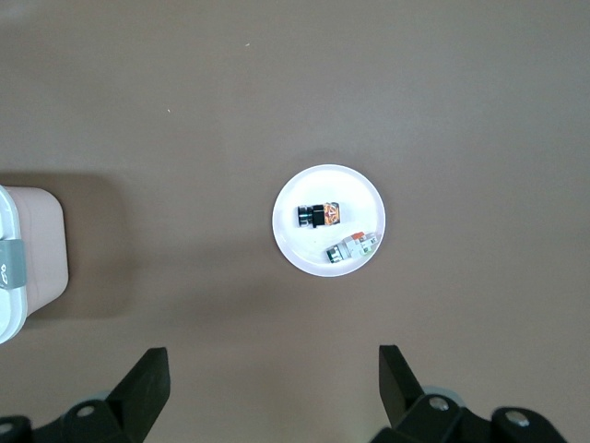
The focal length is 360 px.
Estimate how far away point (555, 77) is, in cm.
56.7
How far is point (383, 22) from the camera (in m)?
0.562
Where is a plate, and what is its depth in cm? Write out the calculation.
Pixel: (300, 246)
Endpoints: (272, 220), (385, 220)
Span in pixels = 385 - 272 = 113 px
Physical span ≈ 18.8 cm
Depth = focal length · physical span / span in pixels = 360 · 18.8 / 113 = 59.9 cm
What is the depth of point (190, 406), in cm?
65.2
